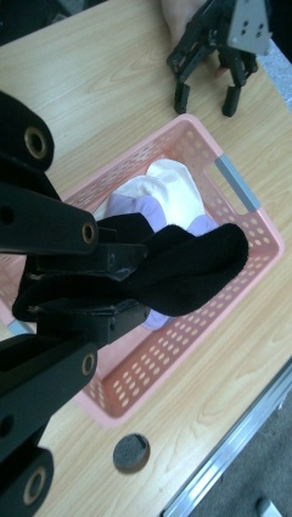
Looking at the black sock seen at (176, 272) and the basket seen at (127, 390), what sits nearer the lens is the black sock.
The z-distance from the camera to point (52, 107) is 347 mm.
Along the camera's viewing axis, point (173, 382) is 362 mm out.
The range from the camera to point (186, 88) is 359 mm.
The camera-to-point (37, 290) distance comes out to 94 mm.
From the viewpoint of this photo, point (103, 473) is 328 mm away.
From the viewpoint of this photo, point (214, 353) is 382 mm away.
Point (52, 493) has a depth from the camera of 311 mm.
